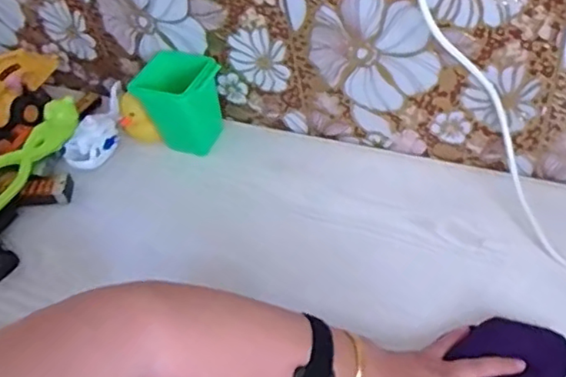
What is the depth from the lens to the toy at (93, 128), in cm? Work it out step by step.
Edges: (119, 83), (68, 165)
Actual size across the view ≈ 13.2 cm
Size in the image = √((119 − 68)² + (165 − 83)²) = 97 px
Focal length ≈ 590 px
Distance = focal length × actual size / size in the image = 590 × 13.2 / 97 = 80.3 cm
